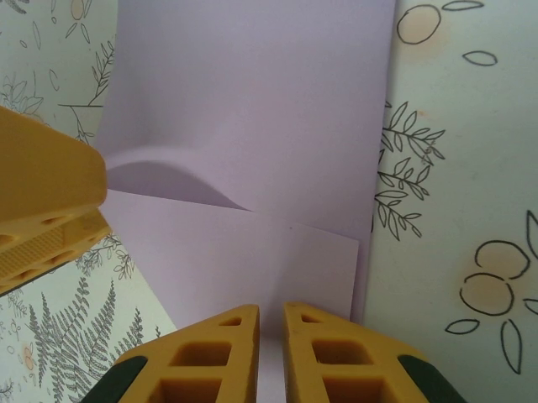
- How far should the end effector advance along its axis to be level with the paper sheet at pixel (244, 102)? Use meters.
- 0.03 m
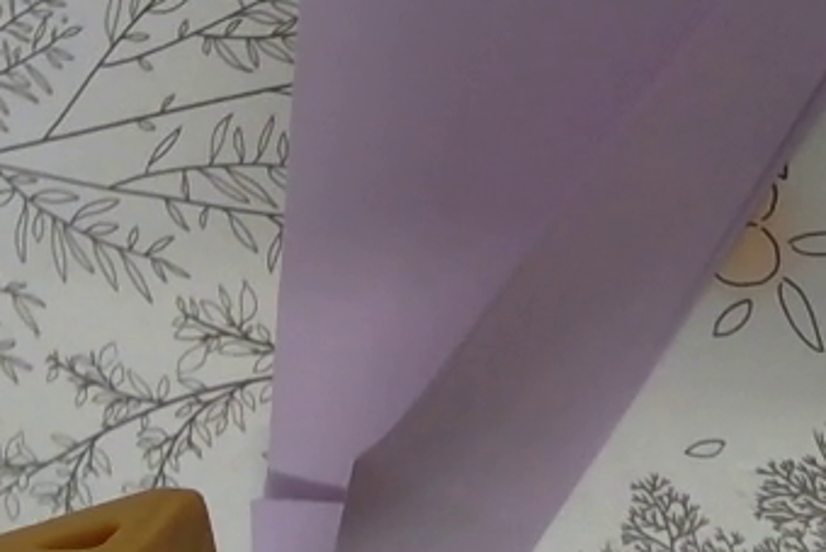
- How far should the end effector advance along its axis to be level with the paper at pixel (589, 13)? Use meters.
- 0.06 m
